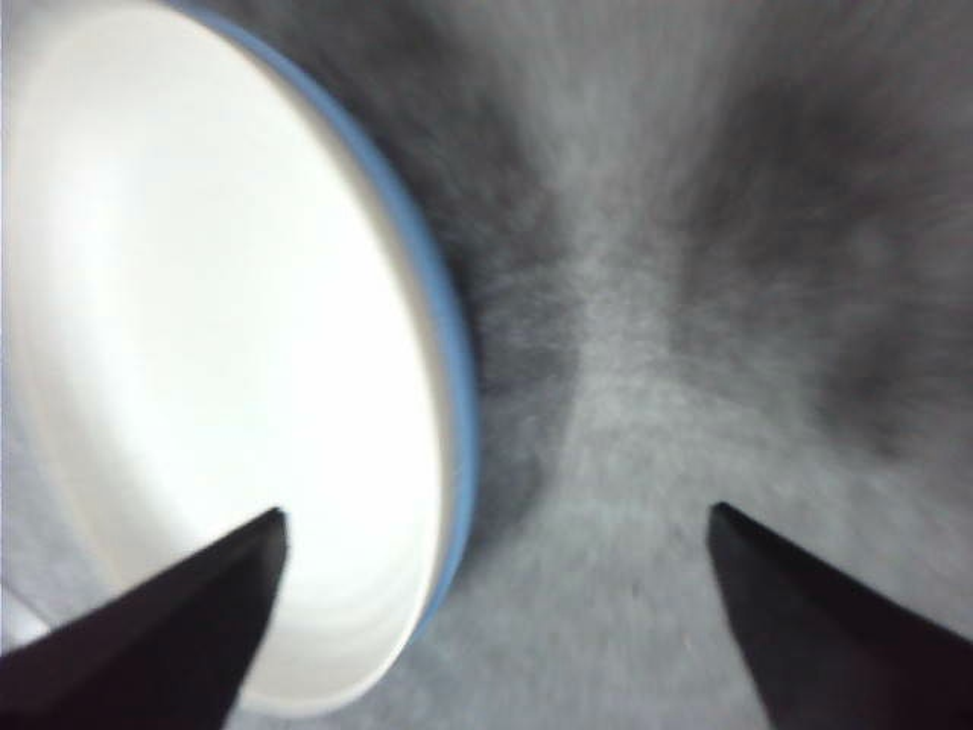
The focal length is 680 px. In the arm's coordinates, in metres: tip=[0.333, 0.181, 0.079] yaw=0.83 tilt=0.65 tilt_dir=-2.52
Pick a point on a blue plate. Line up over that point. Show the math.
Blue plate: at (452, 365)
Going straight down, the gripper lands at: (634, 444)
Gap right in the picture ≈ -0.030 m
Gap up in the picture ≈ 0.021 m
Picture right, in the arm's axes = (cos(yaw), sin(yaw)) = (cos(0.83), sin(0.83)) = (0.675, 0.738)
Picture up, in the arm's axes = (-sin(yaw), cos(yaw)) = (-0.738, 0.675)
Move = gap right × picture right + gap up × picture up = -0.030 × (0.675, 0.738) + 0.021 × (-0.738, 0.675) = (-0.036, -0.008) m
New position = tip + move = (0.333, 0.181) + (-0.036, -0.008) = (0.297, 0.173) m
Length of the move = √((-0.036)² + (-0.008)²) = 0.037 m
Already lined up (within 0.02 m)? 0.037 ≥ 0.02, so no
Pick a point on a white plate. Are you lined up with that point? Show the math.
White plate: at (183, 349)
Going straight down, the gripper lands at: (634, 444)
Gap right in the picture ≈ -0.162 m
Gap up in the picture ≈ 0.004 m
Picture right, in the arm's axes = (cos(yaw), sin(yaw)) = (cos(0.83), sin(0.83)) = (0.675, 0.738)
Picture up, in the arm's axes = (-sin(yaw), cos(yaw)) = (-0.738, 0.675)
Move = gap right × picture right + gap up × picture up = -0.162 × (0.675, 0.738) + 0.004 × (-0.738, 0.675) = (-0.112, -0.117) m
New position = tip + move = (0.333, 0.181) + (-0.112, -0.117) = (0.221, 0.064) m
Length of the move = √((-0.112)² + (-0.117)²) = 0.162 m
Lined up (within 0.02 m)? 0.162 ≥ 0.02, so no
